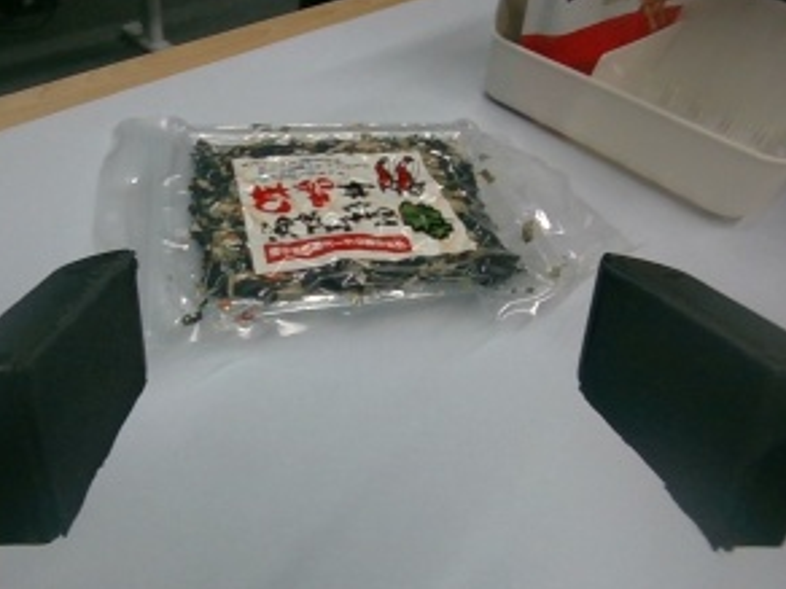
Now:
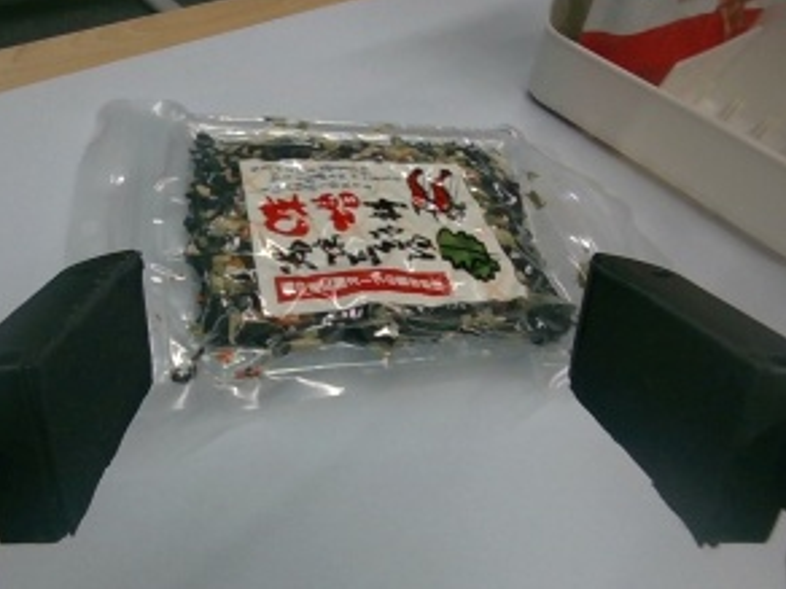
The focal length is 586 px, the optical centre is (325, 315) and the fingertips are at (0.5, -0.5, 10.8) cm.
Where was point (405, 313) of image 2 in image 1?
[372, 266]
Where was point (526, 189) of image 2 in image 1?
[478, 169]
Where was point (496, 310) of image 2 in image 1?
[449, 260]
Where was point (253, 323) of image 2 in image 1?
[247, 280]
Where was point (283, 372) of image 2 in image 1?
[274, 313]
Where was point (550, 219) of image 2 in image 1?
[499, 190]
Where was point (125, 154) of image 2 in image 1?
[137, 160]
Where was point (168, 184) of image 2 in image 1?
[173, 180]
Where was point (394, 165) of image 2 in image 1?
[364, 155]
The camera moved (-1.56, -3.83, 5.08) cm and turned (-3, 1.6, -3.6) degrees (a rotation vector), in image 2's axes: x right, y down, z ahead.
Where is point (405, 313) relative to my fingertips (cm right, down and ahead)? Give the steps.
Match in image 1: (372, 266)
Lens distortion: small
Without the rotation = (372, 266) rotated by (3, -1.6, 3.6) degrees = (360, 238)
Shift in y = 238 - 313 = -75 px
Pixels from centre = 238 - 315 = -77 px
Depth = (focal length * move down - pixels from centre * move ahead) / shift = (586 * (-3.83) - (-77) * 5.08) / (-75) = (-2244.38 - (-391.16)) / (-75) = -1853.22 / (-75) = 24.7 cm
Right of the camera = (x - centre x) * depth / focal length = (405 - 325) * 24.7 / 586 = 3.4 cm
Down from the camera = (y - centre y) * depth / focal length = (313 - 315) * 24.7 / 586 = -0.1 cm
Offset = (right, down, depth) - fingertips = (3.4, -0.1, 24.7) - (0.5, -0.5, 10.8) = (2.9, 0.4, 13.9) cm
Between the fingers? no
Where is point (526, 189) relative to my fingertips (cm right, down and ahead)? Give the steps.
Match in image 1: (478, 169)
Lens distortion: small
Without the rotation = (478, 169) rotated by (3, -1.6, 3.6) degrees = (473, 147)
Shift in x = 473 - 526 = -53 px
Pixels from centre = 473 - 325 = 148 px
Depth = (focal length * move right - pixels from centre * move ahead) / shift = (586 * (-1.56) - 148 * 5.08) / (-53) = (-914.16 - 751.84) / (-53) = -1666 / (-53) = 31.4 cm
Right of the camera = (x - centre x) * depth / focal length = (526 - 325) * 31.4 / 586 = 10.8 cm
Down from the camera = (y - centre y) * depth / focal length = (189 - 315) * 31.4 / 586 = -6.8 cm
Offset = (right, down, depth) - fingertips = (10.8, -6.8, 31.4) - (0.5, -0.5, 10.8) = (10.3, -6.3, 20.6) cm
Between the fingers? no
